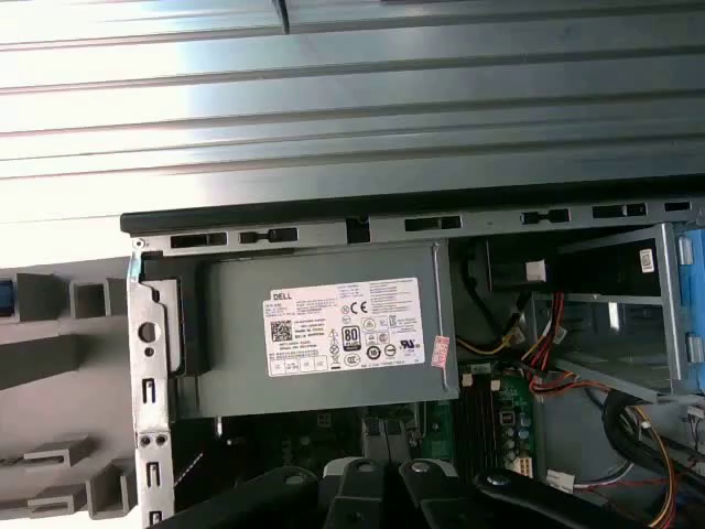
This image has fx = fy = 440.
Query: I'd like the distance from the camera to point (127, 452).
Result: ~0.362 m.
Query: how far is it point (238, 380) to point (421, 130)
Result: ~0.271 m.
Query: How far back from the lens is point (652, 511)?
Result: ~0.367 m.
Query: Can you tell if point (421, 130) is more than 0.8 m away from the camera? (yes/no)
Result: No.
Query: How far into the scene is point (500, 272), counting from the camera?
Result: ~0.221 m.
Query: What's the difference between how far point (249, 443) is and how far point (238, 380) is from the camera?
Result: ~0.135 m.
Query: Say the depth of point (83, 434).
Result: ~0.362 m.
